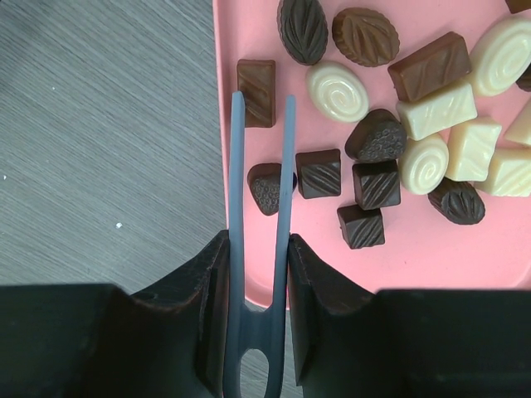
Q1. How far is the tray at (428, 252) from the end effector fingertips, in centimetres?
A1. 13.7 cm, roughly.

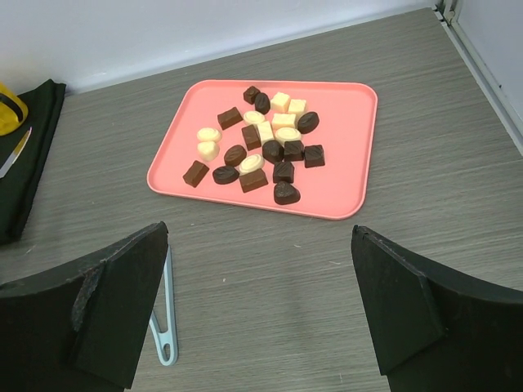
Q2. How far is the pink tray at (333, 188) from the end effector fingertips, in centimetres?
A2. 27.1 cm, roughly.

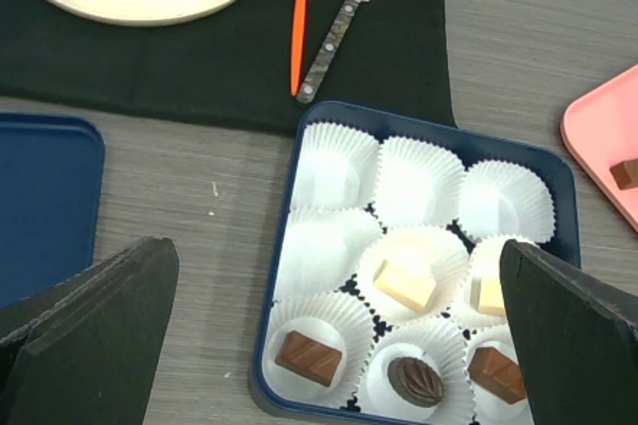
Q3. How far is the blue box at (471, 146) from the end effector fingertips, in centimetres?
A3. 25.0 cm, roughly.

